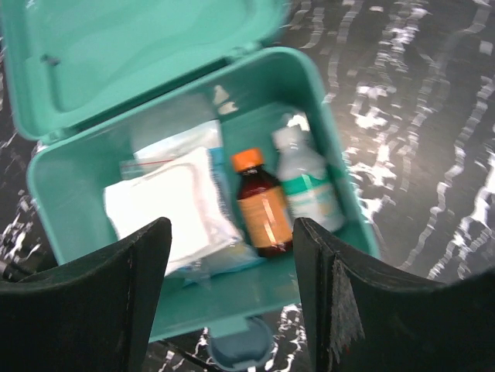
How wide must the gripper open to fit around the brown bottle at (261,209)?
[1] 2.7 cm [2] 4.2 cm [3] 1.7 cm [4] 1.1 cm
[2]
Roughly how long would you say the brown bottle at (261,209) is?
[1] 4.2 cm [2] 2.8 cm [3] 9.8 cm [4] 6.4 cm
[3]
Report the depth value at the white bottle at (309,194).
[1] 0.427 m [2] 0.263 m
[2]
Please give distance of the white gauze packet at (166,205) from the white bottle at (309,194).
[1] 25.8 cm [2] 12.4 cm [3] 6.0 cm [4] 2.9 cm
[2]
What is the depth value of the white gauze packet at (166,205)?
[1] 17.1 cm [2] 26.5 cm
[2]
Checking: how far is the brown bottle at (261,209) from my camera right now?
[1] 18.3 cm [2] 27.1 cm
[2]
